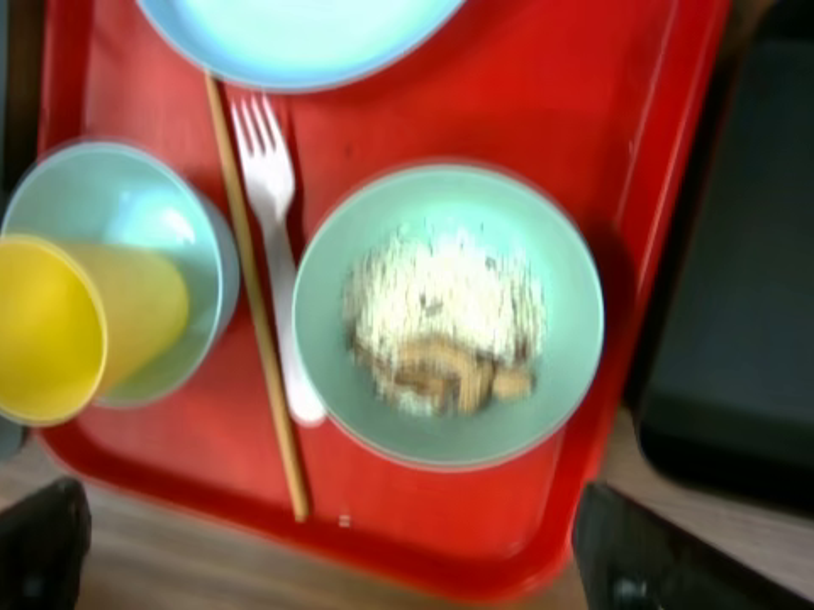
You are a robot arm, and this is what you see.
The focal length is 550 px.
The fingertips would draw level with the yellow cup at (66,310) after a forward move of 15 cm.
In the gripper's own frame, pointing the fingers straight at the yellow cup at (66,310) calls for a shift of 12 cm to the left and 4 cm down.
